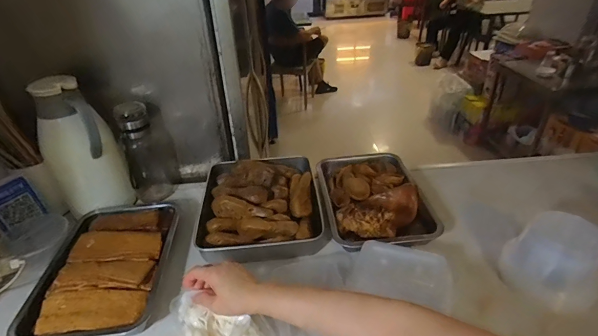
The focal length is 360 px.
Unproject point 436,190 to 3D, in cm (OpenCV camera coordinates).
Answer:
(31.2, 5.0, 80.5)

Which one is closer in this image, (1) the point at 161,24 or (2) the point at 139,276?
(2) the point at 139,276

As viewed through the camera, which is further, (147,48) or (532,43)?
(532,43)

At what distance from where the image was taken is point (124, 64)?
0.81 meters

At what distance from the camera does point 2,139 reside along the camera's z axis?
0.69 m

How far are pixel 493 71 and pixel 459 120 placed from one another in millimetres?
420

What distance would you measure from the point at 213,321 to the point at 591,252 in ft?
1.87

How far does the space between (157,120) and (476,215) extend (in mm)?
731

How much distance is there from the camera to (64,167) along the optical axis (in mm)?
736

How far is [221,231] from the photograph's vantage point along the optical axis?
67.9 cm

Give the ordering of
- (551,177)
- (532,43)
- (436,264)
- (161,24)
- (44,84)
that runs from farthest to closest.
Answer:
(532,43), (551,177), (161,24), (44,84), (436,264)

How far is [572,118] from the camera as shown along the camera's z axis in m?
1.99

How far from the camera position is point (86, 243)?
64.4cm

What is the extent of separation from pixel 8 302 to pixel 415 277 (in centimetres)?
67.5

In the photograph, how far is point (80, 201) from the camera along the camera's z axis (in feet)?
2.51

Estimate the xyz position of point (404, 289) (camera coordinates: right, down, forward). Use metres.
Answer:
(0.163, 0.187, 0.550)

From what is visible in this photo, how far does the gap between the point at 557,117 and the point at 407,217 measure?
183.6 centimetres

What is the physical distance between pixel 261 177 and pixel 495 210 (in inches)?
19.80

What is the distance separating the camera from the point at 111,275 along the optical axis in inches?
22.87

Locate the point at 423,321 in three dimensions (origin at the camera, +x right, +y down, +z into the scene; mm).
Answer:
(127, 157, 364)

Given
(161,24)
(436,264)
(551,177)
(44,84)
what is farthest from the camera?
(551,177)

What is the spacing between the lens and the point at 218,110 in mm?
822
